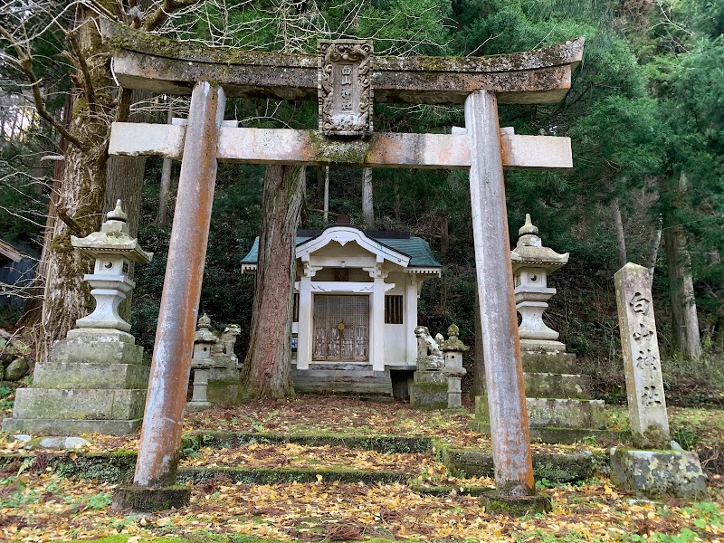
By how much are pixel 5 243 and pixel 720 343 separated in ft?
64.7

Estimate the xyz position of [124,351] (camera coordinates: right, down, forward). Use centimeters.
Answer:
(-248, 84, 551)

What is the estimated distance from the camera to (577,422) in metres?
5.43

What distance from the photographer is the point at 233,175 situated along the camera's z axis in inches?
898

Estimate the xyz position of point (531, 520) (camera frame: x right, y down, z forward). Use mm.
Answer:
(1163, 1708, 3621)

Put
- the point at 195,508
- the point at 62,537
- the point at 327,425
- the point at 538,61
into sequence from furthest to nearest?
the point at 327,425
the point at 538,61
the point at 195,508
the point at 62,537

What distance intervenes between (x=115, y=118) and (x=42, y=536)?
4.87 meters

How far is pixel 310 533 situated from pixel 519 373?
1919 mm

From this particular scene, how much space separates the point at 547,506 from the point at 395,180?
9.18 m

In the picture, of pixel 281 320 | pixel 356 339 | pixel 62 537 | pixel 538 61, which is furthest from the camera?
pixel 356 339

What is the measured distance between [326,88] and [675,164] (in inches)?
404

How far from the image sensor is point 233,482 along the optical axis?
15.0ft

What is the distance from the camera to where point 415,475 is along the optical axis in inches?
186

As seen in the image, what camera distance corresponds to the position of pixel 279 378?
10.2 meters

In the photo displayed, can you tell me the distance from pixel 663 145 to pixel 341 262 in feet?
25.7

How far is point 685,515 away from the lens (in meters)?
3.76

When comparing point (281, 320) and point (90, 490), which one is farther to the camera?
point (281, 320)

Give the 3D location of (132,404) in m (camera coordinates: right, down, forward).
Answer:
(-2.32, 1.35, 5.35)

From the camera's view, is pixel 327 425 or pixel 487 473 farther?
pixel 327 425

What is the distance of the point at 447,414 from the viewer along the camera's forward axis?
916 cm

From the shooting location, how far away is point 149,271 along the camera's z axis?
17.0 meters

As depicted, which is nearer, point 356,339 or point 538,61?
point 538,61

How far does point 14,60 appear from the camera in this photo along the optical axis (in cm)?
512
